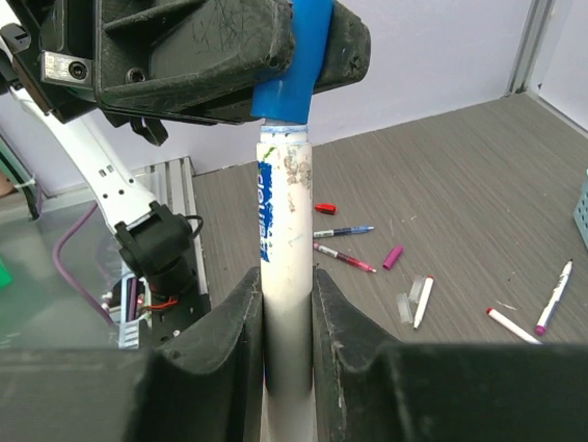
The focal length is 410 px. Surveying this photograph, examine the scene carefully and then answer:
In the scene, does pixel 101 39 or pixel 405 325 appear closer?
pixel 101 39

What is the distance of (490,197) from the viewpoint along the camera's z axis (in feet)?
2.14

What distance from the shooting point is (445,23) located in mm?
759

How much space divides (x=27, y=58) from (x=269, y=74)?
21.4 cm

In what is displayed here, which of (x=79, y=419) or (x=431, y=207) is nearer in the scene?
(x=79, y=419)

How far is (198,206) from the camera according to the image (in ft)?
2.37

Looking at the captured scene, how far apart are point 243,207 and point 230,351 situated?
63.9cm

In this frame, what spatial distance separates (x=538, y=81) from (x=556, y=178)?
29.9 cm

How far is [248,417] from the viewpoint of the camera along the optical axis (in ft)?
0.25

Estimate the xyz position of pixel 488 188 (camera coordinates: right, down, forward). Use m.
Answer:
(0.319, -0.053, 0.667)

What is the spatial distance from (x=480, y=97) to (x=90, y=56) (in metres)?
0.92

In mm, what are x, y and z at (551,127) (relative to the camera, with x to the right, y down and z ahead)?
(480, -175, 759)

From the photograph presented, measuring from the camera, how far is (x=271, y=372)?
11.8 cm

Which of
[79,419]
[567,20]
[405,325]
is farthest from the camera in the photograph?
[567,20]

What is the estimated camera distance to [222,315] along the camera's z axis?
0.316 feet

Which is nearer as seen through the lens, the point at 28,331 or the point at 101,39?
the point at 101,39

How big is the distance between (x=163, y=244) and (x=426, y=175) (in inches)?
17.93

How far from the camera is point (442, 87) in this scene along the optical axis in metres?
0.86

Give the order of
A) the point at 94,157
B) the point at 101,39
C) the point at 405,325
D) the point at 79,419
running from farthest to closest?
the point at 405,325 → the point at 94,157 → the point at 101,39 → the point at 79,419

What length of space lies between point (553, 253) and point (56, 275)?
0.75 meters

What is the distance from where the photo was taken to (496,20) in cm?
78.1

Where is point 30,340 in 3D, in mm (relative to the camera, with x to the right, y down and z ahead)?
(-369, 168, 563)

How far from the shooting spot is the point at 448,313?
0.52 metres
